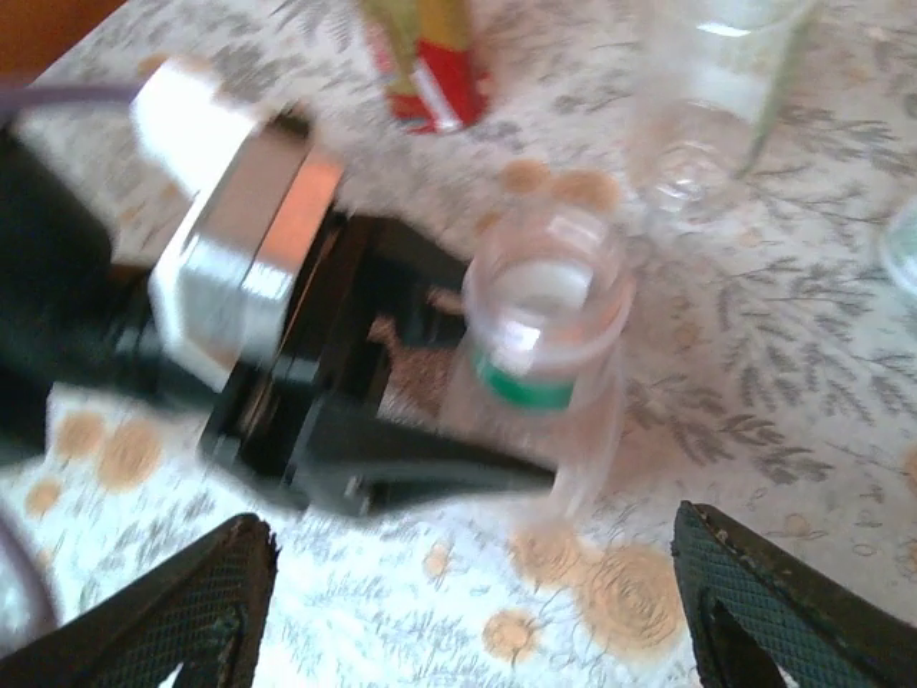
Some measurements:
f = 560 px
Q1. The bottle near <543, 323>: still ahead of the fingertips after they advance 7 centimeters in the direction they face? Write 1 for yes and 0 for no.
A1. 0

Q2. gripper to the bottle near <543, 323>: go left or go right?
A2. Right

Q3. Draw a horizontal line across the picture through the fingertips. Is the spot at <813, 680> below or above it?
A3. Below

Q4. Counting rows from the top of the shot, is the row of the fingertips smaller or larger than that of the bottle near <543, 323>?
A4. Larger

